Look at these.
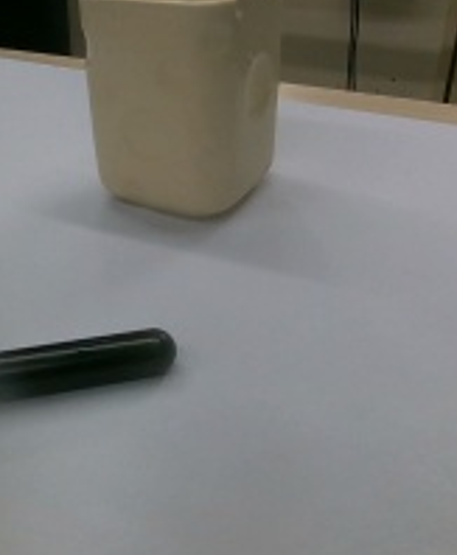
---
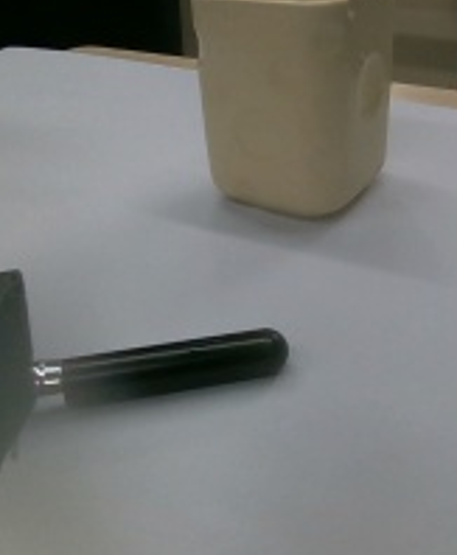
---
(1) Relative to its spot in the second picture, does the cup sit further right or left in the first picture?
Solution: left
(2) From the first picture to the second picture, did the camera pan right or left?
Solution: left
